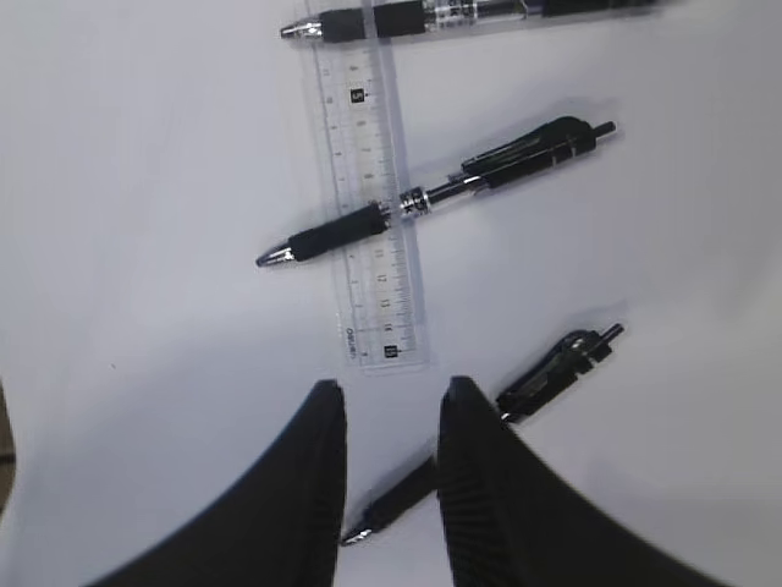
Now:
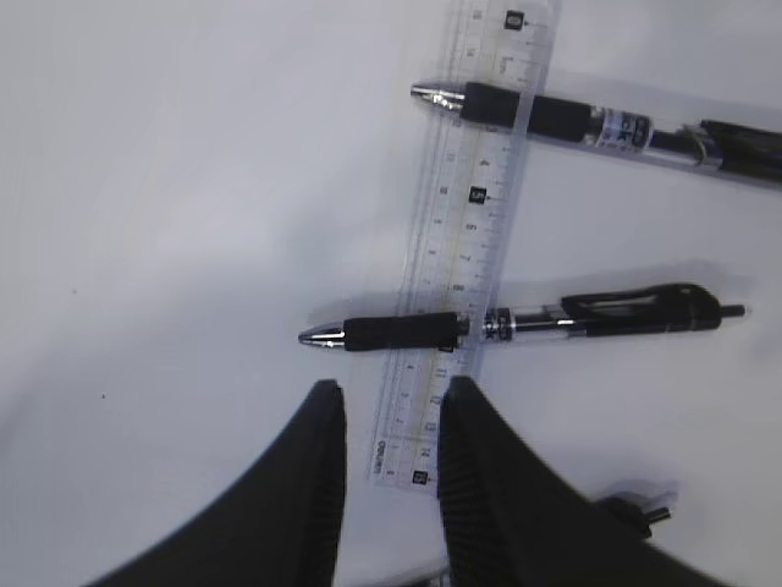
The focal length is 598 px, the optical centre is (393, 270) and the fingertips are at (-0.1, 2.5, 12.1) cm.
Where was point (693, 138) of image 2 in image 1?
out of view
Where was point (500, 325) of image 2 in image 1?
[415, 200]
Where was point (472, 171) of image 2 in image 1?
[346, 78]
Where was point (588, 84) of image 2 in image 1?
out of view
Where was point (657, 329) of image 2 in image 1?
[547, 165]
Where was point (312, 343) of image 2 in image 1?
[268, 263]
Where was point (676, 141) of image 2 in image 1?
[500, 6]
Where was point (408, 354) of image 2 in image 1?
[347, 246]
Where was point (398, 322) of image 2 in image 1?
[332, 225]
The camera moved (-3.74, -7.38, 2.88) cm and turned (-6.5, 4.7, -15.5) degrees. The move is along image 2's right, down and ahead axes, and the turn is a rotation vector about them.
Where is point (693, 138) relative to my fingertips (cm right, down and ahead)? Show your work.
In image 1: out of view, so can't triangulate
Estimated depth ≈ 18.3 cm
Right of the camera = (x − centre x) × depth ÷ focal length = (693 − 393) × 18.3 ÷ 598 = 9.2 cm
Down from the camera = (y − centre y) × depth ÷ focal length = (138 − 270) × 18.3 ÷ 598 = -4.0 cm
Offset = (right, down, depth) − fingertips = (9.2, -4.0, 18.3) − (-0.1, 2.5, 12.1) = (9.3, -6.5, 6.2) cm
Between the fingers? no
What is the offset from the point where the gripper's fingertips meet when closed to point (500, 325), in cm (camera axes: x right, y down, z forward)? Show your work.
In image 1: (415, 200)
Lens distortion: small
Corrected for the turn = (415, 200) rotated by (6.5, -4.7, 15.5) degrees = (394, 133)
Parallax in y = 133 − 325 = -192 px
Pixels from centre = 133 − 270 = -137 px
Depth = (focal length × move down − pixels from centre × move ahead) ÷ parallax = (598 × (-7.38) − (-137) × 2.88) ÷ (-192) = (-4413.24 − (-394.56)) ÷ (-192) = -4018.68 ÷ (-192) = 20.9 cm
Right of the camera = (x − centre x) × depth ÷ focal length = (500 − 393) × 20.9 ÷ 598 = 3.7 cm
Down from the camera = (y − centre y) × depth ÷ focal length = (325 − 270) × 20.9 ÷ 598 = 1.9 cm
Offset = (right, down, depth) − fingertips = (3.7, 1.9, 20.9) − (-0.1, 2.5, 12.1) = (3.8, -0.6, 8.8) cm
Between the fingers? no
